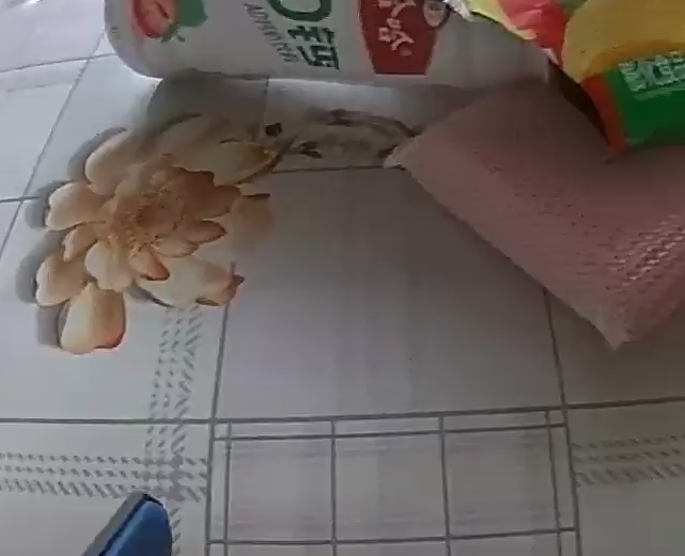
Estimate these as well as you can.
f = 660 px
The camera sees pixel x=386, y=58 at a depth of 209 mm.
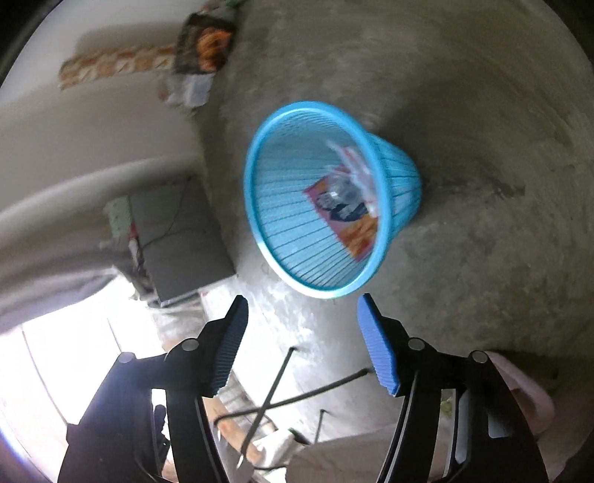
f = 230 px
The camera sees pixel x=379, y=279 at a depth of 490 mm.
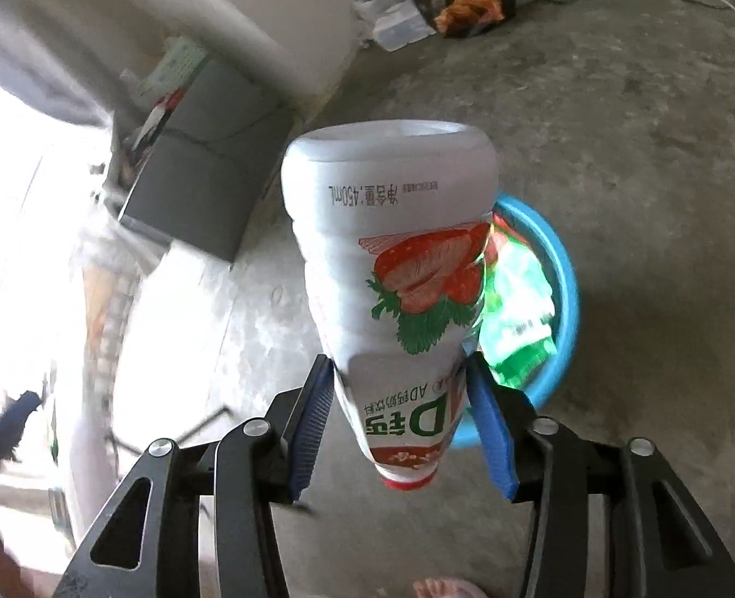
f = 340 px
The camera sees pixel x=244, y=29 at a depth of 740 mm.
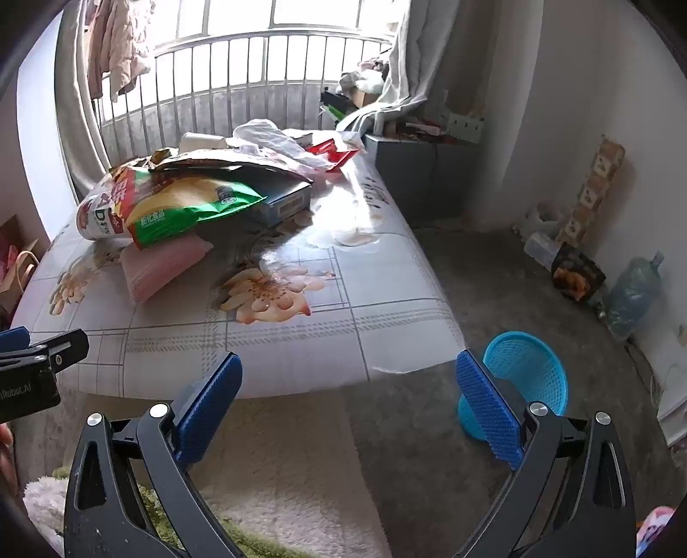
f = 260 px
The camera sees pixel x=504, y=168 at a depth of 1034 mm.
